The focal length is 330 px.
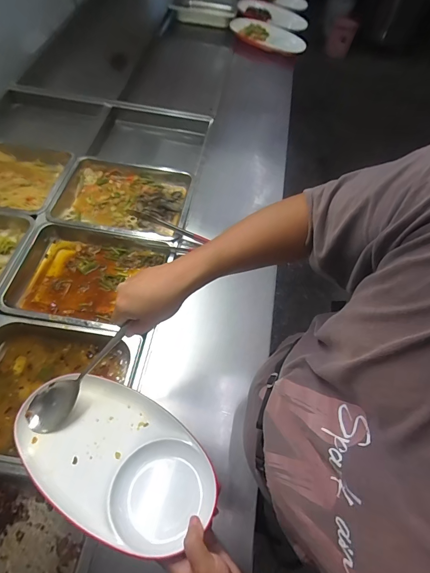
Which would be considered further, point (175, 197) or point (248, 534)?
point (175, 197)

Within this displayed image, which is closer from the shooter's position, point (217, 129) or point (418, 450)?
point (418, 450)

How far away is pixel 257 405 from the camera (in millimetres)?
467

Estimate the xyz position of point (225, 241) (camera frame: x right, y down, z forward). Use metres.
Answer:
(0.014, -0.058, 0.426)

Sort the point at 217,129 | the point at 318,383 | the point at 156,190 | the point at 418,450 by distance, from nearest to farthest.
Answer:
the point at 418,450 → the point at 318,383 → the point at 156,190 → the point at 217,129

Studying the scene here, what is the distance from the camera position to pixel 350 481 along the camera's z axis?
282mm

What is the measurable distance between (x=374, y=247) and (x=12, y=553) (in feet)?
2.336

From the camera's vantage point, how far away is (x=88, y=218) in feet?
2.944

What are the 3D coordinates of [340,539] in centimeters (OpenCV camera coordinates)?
(10.6, 21.3, 27.7)

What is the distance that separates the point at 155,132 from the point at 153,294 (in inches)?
37.18

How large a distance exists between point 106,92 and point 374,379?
1.715m

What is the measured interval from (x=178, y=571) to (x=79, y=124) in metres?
1.280

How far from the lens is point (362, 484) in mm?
272

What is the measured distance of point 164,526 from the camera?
0.425 meters

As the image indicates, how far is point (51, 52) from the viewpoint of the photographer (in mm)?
1467

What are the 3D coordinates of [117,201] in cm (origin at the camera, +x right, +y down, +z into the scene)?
(-27.5, -24.0, 92.8)

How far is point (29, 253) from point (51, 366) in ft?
1.004

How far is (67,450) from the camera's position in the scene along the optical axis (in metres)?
0.500

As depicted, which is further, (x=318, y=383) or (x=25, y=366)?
(x=25, y=366)

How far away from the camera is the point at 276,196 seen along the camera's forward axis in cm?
120.3

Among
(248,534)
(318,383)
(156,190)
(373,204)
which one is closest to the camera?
(373,204)

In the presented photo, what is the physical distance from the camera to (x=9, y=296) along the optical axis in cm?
78.9

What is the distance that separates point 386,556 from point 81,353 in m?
0.624
